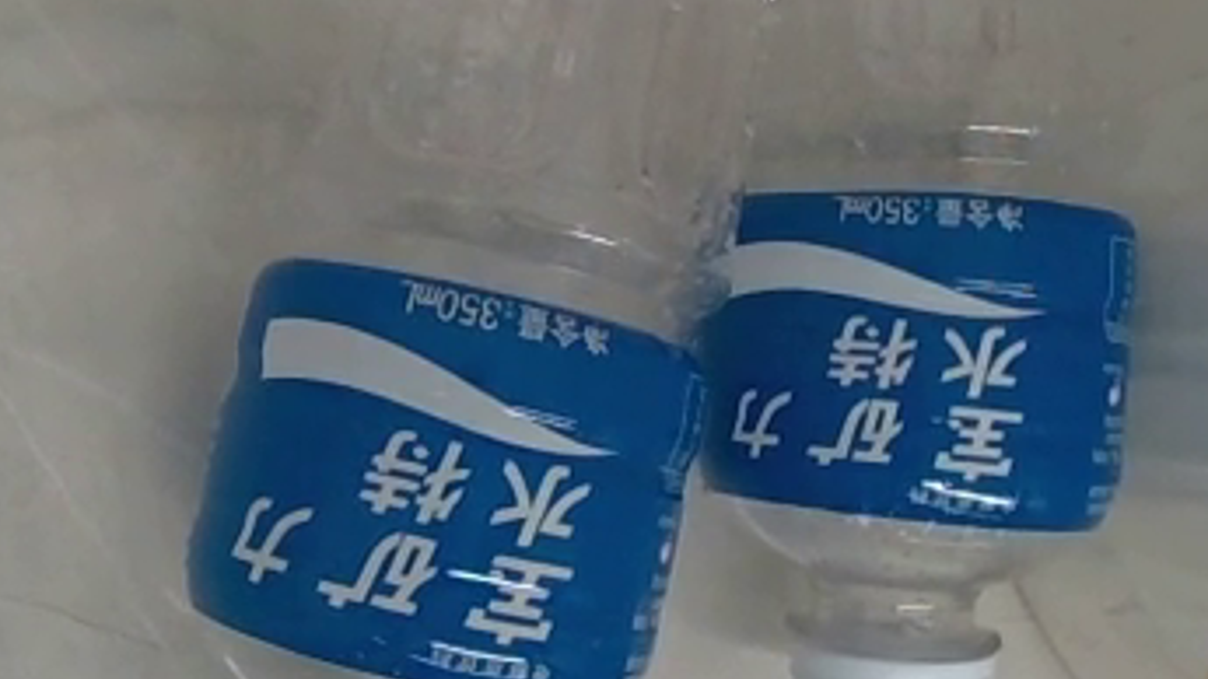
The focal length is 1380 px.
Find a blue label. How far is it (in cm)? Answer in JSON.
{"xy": [453, 463], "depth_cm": 16.0}
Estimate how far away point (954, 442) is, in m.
0.187
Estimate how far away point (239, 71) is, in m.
0.217
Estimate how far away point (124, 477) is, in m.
0.204
